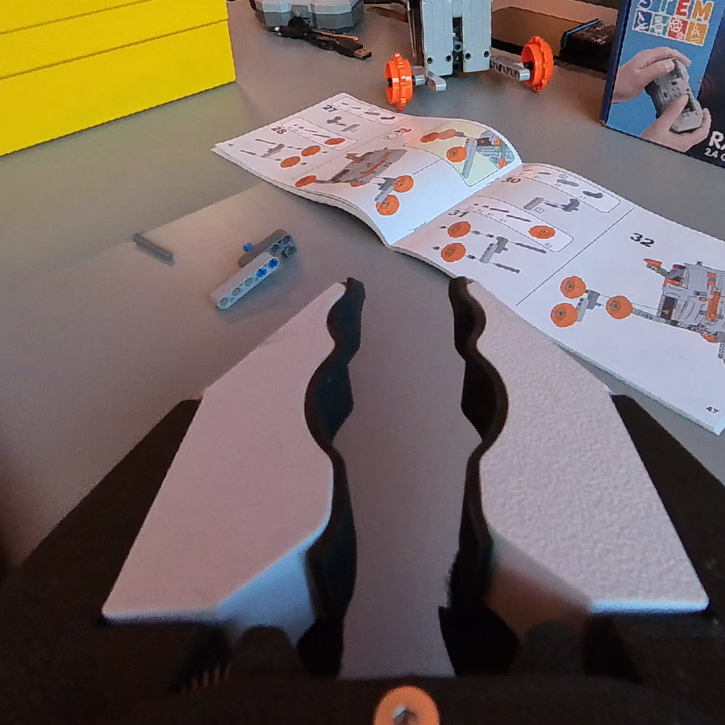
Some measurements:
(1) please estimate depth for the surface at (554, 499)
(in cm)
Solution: About 7.5 cm from the camera.
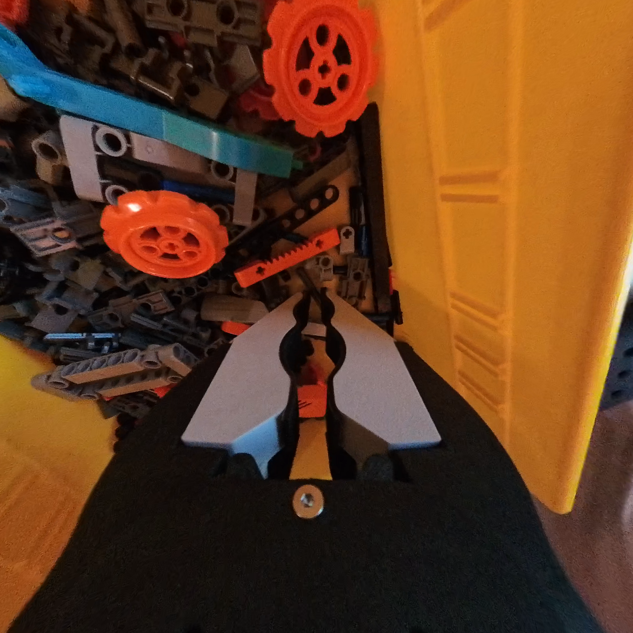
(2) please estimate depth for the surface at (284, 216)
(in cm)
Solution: About 11.9 cm from the camera.
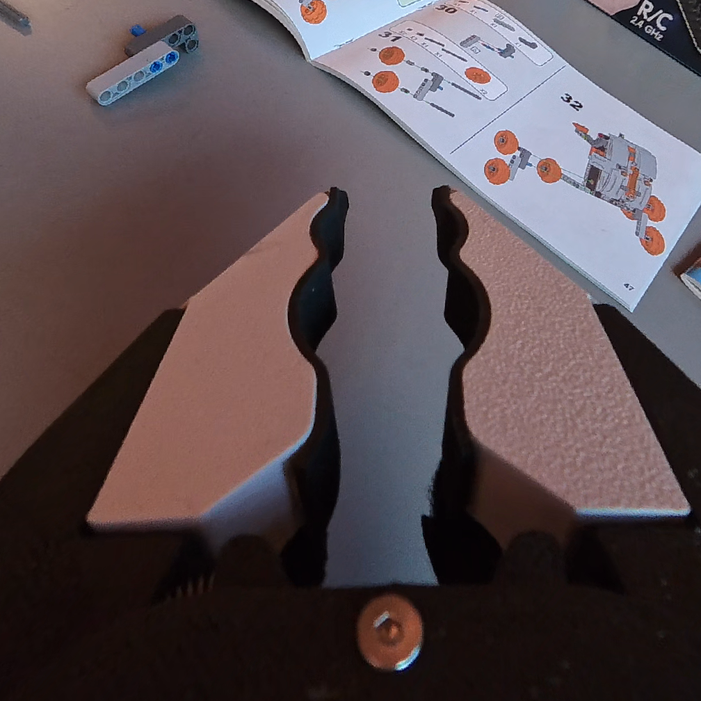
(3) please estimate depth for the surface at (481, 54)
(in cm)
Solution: About 26.9 cm from the camera.
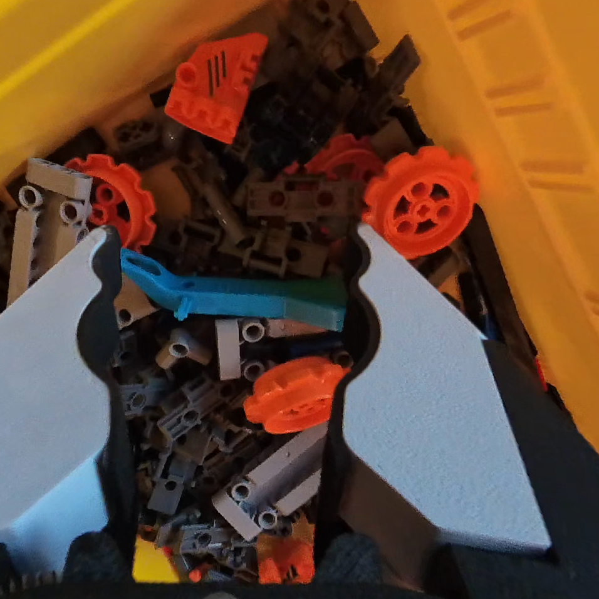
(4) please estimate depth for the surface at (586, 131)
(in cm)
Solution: About 12.5 cm from the camera.
